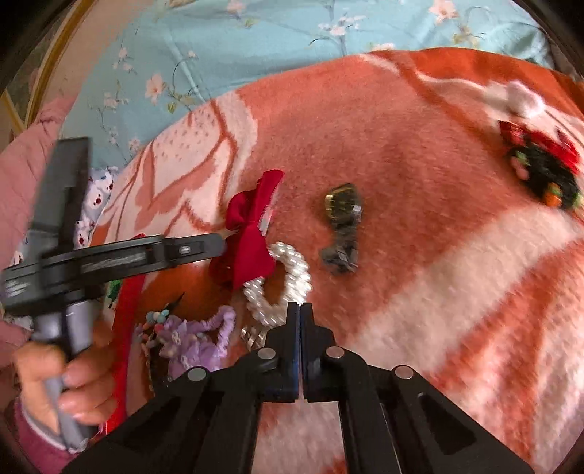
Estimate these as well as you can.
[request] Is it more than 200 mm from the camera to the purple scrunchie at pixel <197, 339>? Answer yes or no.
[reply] No
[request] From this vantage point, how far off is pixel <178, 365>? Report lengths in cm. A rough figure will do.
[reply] It's about 13 cm away.
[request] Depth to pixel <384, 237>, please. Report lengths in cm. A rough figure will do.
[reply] I'd estimate 14 cm.
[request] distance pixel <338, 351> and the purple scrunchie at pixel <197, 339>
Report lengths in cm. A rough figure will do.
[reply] Best guess: 12 cm.
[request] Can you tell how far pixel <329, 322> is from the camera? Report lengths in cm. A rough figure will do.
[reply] 13 cm.
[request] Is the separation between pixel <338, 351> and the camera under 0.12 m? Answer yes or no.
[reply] Yes
